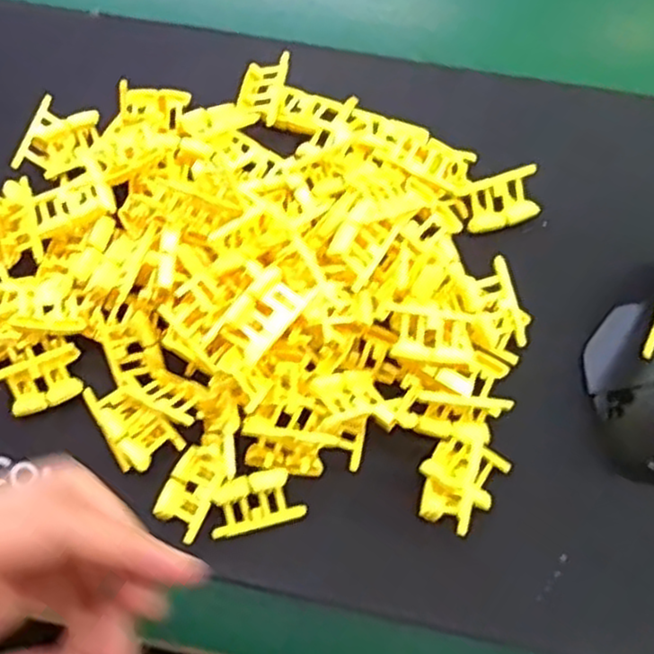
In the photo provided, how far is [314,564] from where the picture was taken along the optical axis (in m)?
0.35

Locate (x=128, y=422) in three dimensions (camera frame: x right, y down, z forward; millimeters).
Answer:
(-98, 47, 343)

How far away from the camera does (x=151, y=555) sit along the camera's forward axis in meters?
0.23

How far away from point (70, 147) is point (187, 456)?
0.18 meters

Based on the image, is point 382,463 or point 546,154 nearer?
point 382,463

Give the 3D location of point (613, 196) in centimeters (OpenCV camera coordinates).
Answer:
(14.9, -7.1, 41.6)

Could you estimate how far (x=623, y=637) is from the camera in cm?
35.5

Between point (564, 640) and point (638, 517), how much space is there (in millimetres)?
67

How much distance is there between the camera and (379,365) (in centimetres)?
36.9

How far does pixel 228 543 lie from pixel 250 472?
0.117 feet

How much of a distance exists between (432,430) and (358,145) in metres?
0.15

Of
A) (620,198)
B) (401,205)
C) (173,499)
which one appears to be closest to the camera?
(173,499)

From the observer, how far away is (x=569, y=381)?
1.260 ft

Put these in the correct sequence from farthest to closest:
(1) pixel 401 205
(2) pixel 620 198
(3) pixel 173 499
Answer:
(2) pixel 620 198 > (1) pixel 401 205 > (3) pixel 173 499

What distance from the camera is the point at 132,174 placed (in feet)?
1.20

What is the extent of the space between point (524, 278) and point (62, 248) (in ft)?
0.80

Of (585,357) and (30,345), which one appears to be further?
(585,357)

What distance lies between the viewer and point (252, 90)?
403 mm

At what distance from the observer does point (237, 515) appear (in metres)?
0.34

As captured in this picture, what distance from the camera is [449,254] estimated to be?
37.7 centimetres

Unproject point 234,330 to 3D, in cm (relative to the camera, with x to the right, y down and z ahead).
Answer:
(-4.4, 0.1, 32.6)
